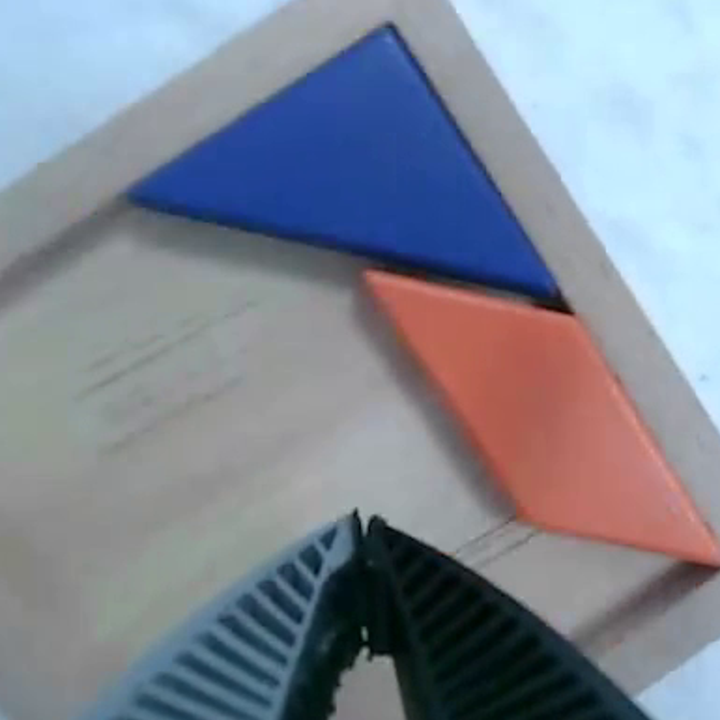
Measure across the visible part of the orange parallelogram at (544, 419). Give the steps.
Physical span ≈ 2.4 cm
Edge pixels: (482, 461), (612, 375)
Span in pixels = √((612 − 482)² + (461 − 375)²) = 156 px
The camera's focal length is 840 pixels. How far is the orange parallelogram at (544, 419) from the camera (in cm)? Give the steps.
Distance from the camera = focal length × physical span ÷ span in pixels = 840 × 2.4 ÷ 156 = 12.9 cm
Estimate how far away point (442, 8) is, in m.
0.12
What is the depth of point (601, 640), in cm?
13.9
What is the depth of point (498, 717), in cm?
8.7
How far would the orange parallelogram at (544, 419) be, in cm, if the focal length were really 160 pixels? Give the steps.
Distance from the camera = focal length × physical span ÷ span in pixels = 160 × 2.4 ÷ 156 = 2.5 cm
